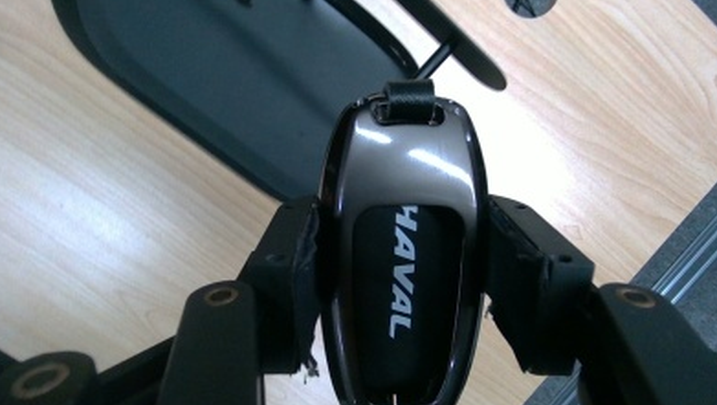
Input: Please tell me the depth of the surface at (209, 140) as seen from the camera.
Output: roughly 32.5 cm
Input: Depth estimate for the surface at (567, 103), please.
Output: roughly 33.9 cm
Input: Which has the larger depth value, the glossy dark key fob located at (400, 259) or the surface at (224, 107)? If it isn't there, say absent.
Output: the surface at (224, 107)
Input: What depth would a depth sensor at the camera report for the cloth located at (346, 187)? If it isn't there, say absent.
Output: absent
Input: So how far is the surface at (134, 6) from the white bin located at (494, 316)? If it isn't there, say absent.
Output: absent
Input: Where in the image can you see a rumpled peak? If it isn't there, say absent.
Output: absent
